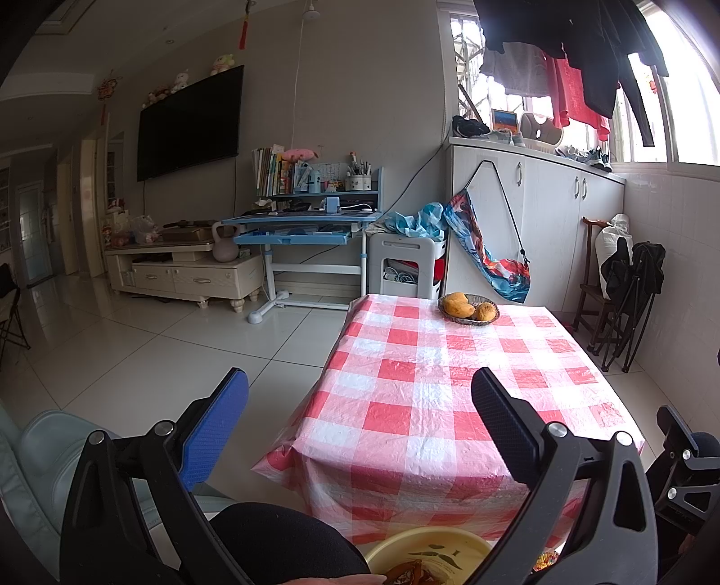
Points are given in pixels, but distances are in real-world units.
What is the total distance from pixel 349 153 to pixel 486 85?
1144mm

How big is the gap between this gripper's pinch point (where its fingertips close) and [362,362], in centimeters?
32.4

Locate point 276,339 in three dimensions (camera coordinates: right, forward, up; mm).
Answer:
(-406, 1336, -235)

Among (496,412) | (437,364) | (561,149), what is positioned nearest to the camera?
(496,412)

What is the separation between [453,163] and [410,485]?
1.39m

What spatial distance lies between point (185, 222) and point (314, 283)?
41.82 inches

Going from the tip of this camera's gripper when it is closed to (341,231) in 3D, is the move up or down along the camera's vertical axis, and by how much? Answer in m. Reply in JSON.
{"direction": "up", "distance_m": 0.305}

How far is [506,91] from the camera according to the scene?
107.8 cm

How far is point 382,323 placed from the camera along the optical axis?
1.885 ft

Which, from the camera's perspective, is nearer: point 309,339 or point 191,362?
point 191,362

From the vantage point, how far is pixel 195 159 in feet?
5.32

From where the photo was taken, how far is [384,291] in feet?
4.95

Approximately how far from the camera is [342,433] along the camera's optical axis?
298 millimetres

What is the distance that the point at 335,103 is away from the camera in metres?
1.41

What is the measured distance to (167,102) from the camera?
1466mm

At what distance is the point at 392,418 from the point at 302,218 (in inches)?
40.63

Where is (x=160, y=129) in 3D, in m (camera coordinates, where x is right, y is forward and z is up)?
(-1.644, 1.559, 1.356)

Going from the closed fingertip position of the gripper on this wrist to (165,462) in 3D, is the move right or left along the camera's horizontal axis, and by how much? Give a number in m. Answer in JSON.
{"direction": "left", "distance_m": 0.052}

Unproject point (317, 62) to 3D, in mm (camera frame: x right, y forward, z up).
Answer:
(-258, 1306, 1473)

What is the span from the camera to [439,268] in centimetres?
141.2

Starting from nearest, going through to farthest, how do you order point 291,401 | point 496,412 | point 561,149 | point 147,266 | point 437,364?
point 496,412
point 437,364
point 291,401
point 561,149
point 147,266

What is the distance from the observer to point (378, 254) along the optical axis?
1.46 meters

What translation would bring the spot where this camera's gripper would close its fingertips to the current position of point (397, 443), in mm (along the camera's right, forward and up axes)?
(45, 154, -138)

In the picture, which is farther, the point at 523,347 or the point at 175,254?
the point at 175,254

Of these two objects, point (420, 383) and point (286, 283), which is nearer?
point (420, 383)

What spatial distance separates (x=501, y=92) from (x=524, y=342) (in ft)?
6.20

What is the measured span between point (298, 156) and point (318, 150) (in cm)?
13.0
